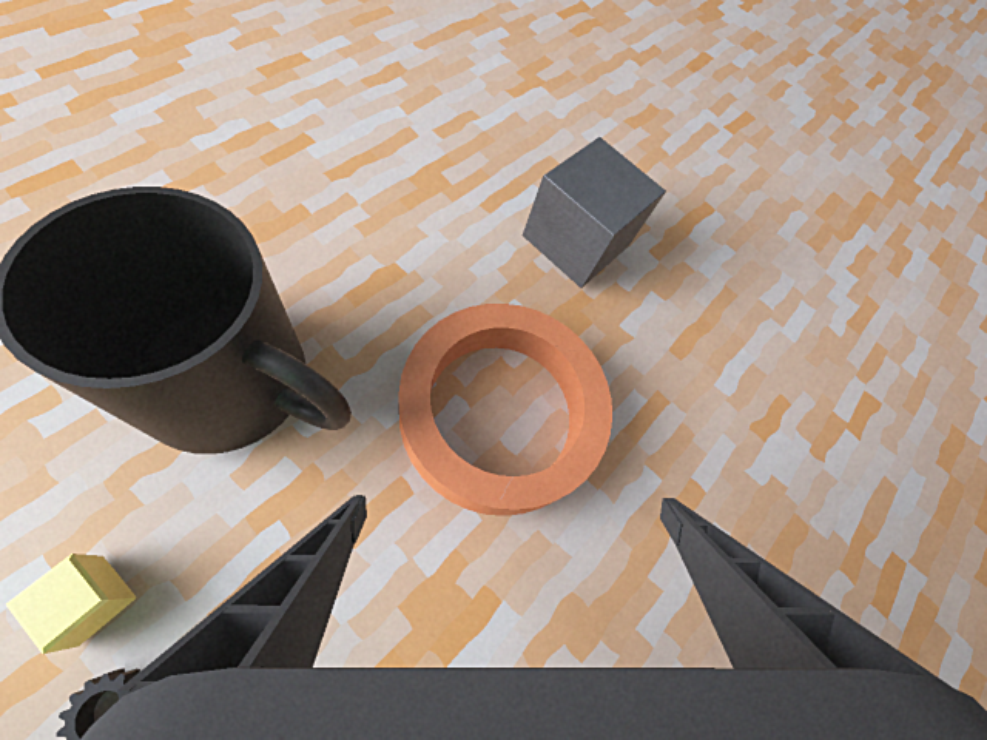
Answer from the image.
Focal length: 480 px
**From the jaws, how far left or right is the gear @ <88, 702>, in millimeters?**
Left 153 mm

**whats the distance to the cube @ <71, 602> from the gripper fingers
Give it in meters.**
0.162 m

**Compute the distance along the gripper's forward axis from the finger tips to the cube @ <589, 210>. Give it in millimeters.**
127 mm

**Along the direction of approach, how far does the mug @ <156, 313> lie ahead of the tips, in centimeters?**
8.7 cm

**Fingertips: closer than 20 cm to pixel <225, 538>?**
Yes

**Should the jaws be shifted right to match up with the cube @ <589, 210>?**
Yes

